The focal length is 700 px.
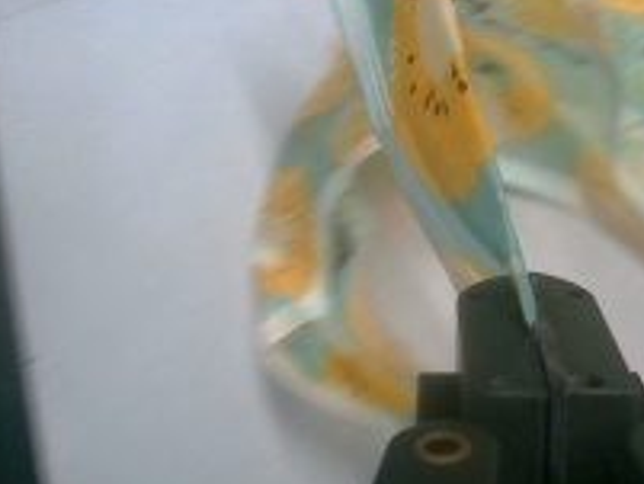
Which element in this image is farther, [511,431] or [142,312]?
[142,312]

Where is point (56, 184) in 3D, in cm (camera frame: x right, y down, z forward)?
(-8.1, -1.7, 23.8)

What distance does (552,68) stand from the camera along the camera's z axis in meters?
0.211

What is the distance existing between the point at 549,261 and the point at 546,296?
3.43 inches

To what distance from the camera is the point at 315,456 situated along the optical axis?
6.66 inches

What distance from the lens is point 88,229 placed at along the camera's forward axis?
0.737 feet

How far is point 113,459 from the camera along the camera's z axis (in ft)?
0.593

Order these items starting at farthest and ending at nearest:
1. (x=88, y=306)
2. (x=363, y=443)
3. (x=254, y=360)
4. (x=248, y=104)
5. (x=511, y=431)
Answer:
(x=248, y=104) > (x=88, y=306) > (x=254, y=360) > (x=363, y=443) > (x=511, y=431)

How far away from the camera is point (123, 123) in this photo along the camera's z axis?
0.812 feet

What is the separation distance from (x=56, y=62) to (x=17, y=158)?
44mm

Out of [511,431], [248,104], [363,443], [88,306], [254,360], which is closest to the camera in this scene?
[511,431]

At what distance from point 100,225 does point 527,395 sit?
17.3 cm

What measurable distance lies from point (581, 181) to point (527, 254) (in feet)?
0.088

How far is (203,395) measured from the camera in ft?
0.608

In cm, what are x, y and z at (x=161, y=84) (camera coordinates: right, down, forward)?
(-5.2, -5.3, 25.4)

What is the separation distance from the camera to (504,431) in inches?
3.04

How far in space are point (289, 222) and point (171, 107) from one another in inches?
2.71

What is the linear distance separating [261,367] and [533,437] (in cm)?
11.7

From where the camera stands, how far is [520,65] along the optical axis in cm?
21.4

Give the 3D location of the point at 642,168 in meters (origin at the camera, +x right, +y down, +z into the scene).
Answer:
(0.090, -0.021, 0.185)

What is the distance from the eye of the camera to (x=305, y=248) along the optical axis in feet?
0.650

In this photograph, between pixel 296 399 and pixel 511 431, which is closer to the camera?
pixel 511 431

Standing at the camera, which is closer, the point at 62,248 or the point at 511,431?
the point at 511,431
